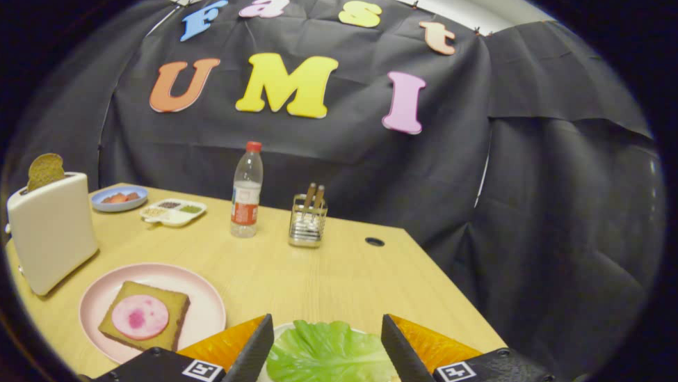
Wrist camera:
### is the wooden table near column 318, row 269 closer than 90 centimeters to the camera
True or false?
true

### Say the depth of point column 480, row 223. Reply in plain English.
From where the picture was taken, point column 480, row 223 is about 78.5 centimeters away.

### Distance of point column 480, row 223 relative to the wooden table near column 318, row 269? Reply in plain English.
The vector from the wooden table near column 318, row 269 to point column 480, row 223 has a length of 73.4 centimeters.

